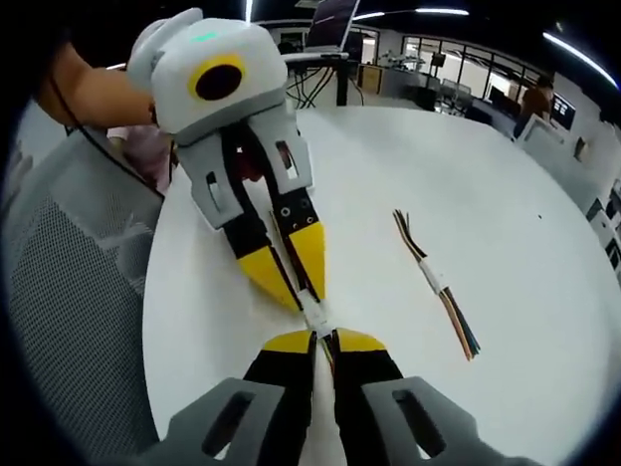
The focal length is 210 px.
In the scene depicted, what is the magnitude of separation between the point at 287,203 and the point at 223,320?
9.9 cm

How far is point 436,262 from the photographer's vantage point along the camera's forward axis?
168mm

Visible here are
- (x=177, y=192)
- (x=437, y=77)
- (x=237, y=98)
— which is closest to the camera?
(x=237, y=98)

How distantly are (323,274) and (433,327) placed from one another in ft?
0.318

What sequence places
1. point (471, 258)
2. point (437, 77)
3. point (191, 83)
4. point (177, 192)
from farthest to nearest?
1. point (437, 77)
2. point (177, 192)
3. point (471, 258)
4. point (191, 83)

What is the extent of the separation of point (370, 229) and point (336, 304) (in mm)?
83

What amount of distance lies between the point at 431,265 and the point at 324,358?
116mm

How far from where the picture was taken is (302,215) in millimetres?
123

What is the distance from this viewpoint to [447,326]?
5.03 inches

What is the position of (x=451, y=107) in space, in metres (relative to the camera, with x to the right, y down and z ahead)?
(3.210, -2.972, 3.412)

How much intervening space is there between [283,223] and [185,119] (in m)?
0.083

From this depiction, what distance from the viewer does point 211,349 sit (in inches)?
4.86

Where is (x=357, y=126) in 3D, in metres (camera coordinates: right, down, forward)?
(0.093, -0.216, 0.381)

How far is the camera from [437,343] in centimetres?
12.0

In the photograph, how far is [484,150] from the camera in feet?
1.227

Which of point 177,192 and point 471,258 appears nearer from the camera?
point 471,258

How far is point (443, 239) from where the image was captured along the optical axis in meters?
0.185

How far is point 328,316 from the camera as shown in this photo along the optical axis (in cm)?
14.2

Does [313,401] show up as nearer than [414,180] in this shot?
Yes

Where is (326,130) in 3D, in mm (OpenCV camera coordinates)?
(29, -193, 363)

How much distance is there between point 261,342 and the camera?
130 mm

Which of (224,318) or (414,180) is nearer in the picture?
(224,318)

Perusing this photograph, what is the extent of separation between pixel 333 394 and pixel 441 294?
11.6 cm
